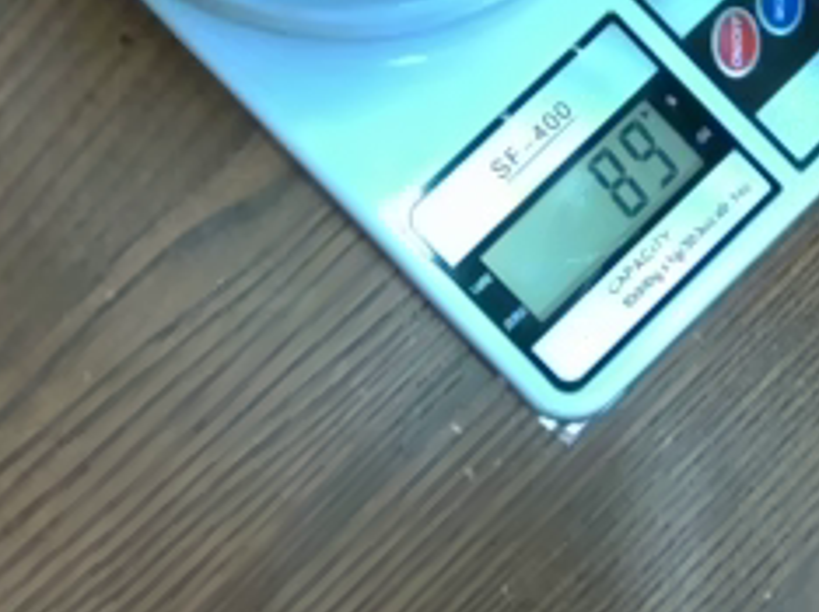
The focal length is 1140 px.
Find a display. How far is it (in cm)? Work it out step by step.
Location: (617, 187)
Endpoints: (508, 289), (675, 130)
Apparent size = sqrt((675 - 508)^2 + (289 - 130)^2) = 231 px
Physical size ≈ 5.2 cm
Distance = focal length * physical size / apparent size = 1140 * 5.2 / 231 = 25.7 cm
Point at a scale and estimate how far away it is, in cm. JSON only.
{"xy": [575, 99], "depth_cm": 25.5}
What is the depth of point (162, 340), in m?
0.267
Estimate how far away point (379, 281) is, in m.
0.269
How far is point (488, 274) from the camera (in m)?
0.251
